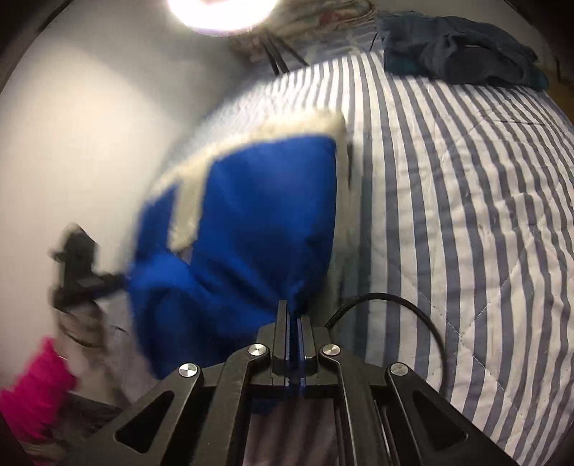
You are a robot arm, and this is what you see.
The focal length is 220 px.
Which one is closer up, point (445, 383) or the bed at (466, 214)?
point (445, 383)
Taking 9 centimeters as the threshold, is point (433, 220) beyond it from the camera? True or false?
true
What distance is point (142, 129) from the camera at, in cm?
55.7
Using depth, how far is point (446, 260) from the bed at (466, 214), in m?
0.045
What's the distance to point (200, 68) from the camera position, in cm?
68.1
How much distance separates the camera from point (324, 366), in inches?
2.8
